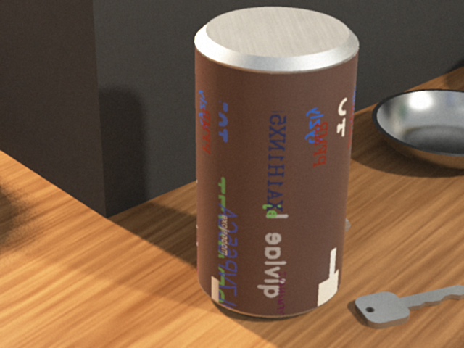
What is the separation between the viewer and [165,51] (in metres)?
0.485

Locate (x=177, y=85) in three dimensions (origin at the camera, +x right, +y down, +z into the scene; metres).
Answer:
(-0.028, -0.045, 0.499)

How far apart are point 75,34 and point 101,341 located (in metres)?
0.147

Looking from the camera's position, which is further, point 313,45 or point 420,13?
point 420,13

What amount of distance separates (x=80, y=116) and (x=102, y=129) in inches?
0.65

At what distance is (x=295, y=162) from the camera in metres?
0.384

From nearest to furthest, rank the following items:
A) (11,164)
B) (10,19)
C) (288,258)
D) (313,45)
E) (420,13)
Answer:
(313,45) → (288,258) → (10,19) → (11,164) → (420,13)

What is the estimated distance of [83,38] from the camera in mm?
459

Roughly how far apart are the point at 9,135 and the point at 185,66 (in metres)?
0.118

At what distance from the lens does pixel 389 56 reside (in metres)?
0.617

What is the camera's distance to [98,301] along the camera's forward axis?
17.15 inches

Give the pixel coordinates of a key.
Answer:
(399, 309)

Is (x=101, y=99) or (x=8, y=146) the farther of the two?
(x=8, y=146)

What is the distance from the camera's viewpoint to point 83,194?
1.665 ft

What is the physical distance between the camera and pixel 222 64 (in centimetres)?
37.2

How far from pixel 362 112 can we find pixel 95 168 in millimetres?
199

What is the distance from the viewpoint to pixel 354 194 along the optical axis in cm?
52.2

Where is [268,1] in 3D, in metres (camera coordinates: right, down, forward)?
(0.020, -0.092, 0.523)
